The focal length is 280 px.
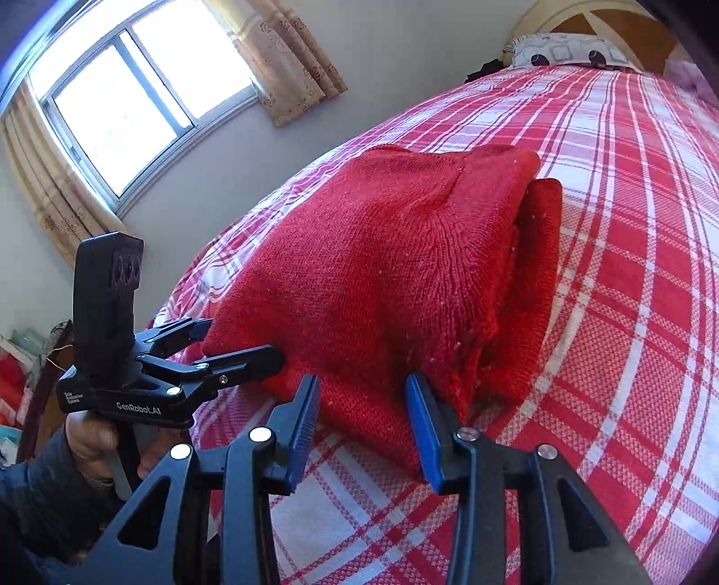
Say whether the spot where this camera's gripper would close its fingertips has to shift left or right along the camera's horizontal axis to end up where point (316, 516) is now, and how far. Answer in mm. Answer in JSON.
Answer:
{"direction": "left", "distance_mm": 24}

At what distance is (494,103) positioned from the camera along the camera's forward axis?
0.374 metres

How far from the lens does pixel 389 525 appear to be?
94 mm

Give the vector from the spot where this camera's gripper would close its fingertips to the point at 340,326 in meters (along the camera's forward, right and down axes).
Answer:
(0.005, -0.012, -0.028)

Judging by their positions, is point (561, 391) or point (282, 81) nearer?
point (561, 391)

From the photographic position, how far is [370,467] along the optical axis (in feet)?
0.384

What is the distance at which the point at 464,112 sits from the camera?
383mm

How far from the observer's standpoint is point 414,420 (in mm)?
96

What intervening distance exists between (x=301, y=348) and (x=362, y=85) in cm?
158.1

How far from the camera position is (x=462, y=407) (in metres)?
0.099

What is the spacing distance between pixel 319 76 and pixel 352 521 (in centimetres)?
146.4

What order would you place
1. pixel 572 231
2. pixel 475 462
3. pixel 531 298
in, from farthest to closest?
pixel 572 231
pixel 531 298
pixel 475 462

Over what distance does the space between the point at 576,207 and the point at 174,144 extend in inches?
57.21

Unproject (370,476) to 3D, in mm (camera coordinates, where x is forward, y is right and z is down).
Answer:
(114, 4, 78)

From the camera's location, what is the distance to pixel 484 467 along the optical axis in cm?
6.0

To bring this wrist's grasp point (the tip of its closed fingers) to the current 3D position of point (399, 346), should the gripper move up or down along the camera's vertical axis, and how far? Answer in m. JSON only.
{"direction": "up", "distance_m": 0.021}

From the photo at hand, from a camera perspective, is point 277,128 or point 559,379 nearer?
point 559,379

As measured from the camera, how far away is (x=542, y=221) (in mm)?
126

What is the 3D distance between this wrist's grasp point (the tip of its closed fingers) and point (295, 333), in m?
0.050

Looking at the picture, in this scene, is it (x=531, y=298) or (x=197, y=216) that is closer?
(x=531, y=298)

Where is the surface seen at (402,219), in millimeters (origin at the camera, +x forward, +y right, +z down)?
(143, 21, -49)

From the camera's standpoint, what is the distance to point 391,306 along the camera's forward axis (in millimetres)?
122

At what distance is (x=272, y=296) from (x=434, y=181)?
13.2cm

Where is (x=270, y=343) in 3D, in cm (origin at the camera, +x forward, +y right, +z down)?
(16.1, -5.6, 2.0)

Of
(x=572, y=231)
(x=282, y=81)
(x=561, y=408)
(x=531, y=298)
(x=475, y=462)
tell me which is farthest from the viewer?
(x=282, y=81)

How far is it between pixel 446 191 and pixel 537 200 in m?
0.058

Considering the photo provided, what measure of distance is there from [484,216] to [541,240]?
0.128 feet
